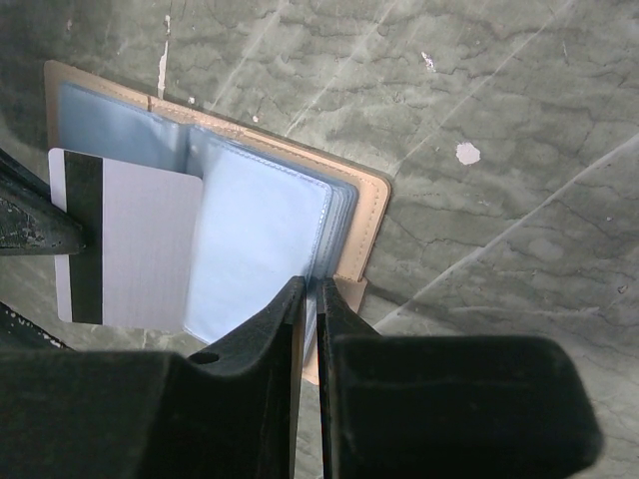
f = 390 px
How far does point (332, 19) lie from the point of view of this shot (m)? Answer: 0.121 meters
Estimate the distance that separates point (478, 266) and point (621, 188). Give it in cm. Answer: 4.7 centimeters
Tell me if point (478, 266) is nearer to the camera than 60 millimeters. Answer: No
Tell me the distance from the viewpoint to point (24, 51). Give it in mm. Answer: 174 millimeters
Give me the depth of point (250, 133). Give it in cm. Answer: 14.7 centimeters
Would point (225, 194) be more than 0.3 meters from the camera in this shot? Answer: No
